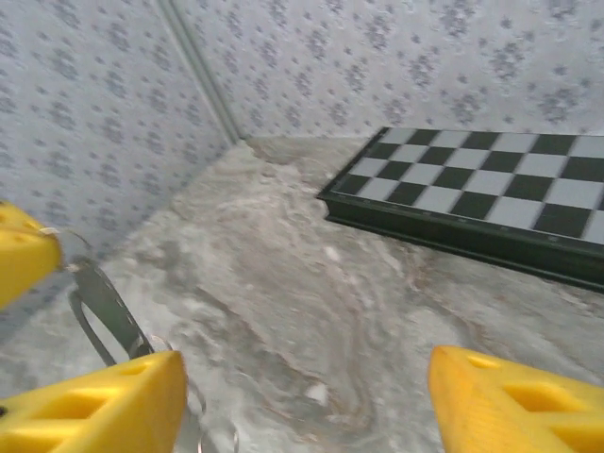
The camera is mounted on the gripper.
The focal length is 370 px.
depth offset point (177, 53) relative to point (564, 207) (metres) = 0.441
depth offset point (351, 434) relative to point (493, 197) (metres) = -0.084
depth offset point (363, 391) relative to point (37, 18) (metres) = -0.275
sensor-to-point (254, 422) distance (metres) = 0.335
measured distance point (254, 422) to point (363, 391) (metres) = 0.105
